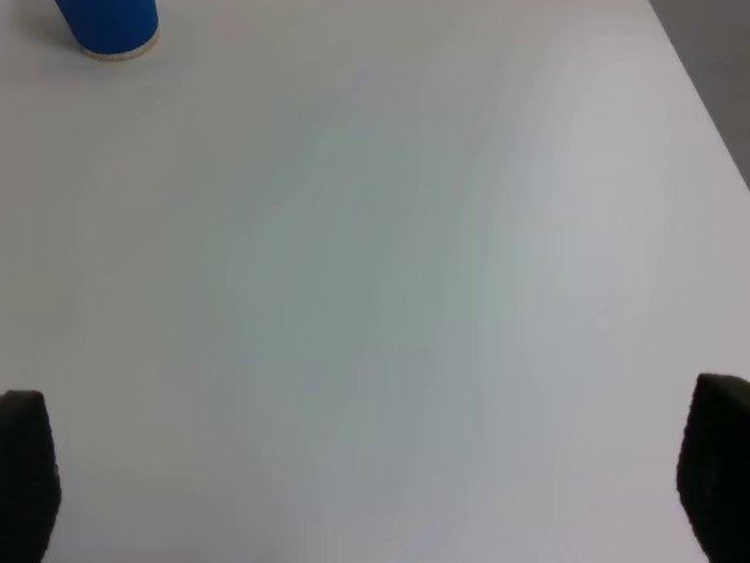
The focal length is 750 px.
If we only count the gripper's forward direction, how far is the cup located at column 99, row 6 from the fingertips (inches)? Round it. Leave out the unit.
16

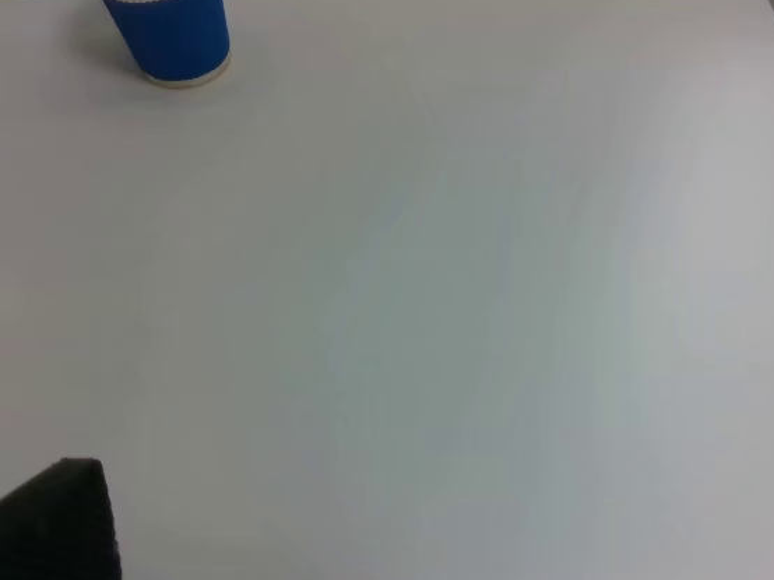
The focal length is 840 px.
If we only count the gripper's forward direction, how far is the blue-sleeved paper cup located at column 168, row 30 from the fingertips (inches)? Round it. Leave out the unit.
16

